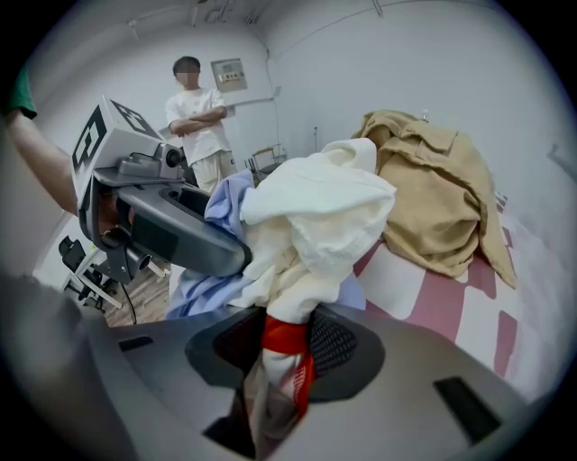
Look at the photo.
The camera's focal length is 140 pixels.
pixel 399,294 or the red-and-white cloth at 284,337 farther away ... Pixel 399,294
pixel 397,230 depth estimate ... 16.3 cm
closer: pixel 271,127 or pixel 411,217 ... Pixel 411,217
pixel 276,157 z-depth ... 224.5 cm
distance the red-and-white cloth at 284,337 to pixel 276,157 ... 260.8 cm
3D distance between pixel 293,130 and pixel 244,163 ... 95.6 cm
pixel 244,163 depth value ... 205.1 cm
